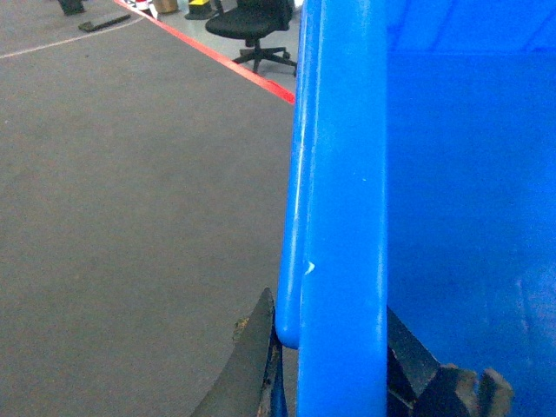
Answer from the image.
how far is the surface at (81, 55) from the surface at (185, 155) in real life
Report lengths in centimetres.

70

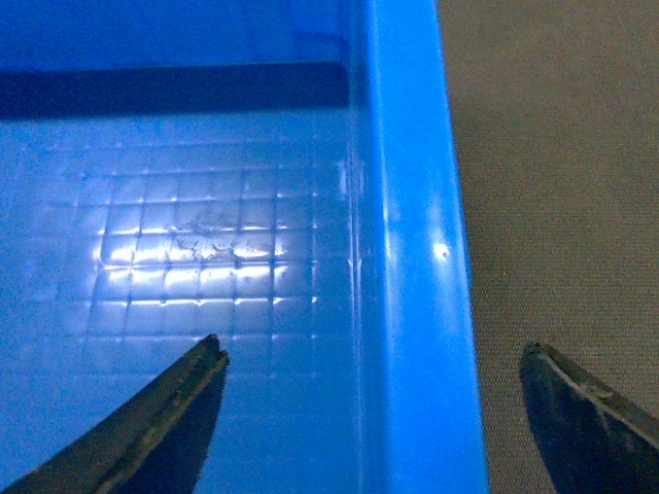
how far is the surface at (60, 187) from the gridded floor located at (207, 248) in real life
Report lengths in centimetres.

11

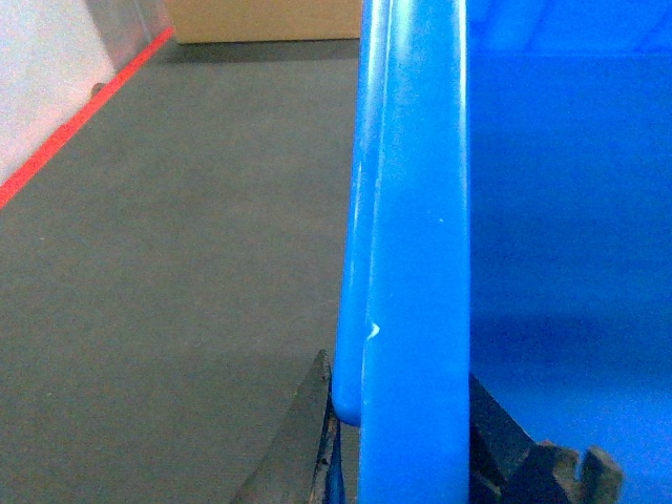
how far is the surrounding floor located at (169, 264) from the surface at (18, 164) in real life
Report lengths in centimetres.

43

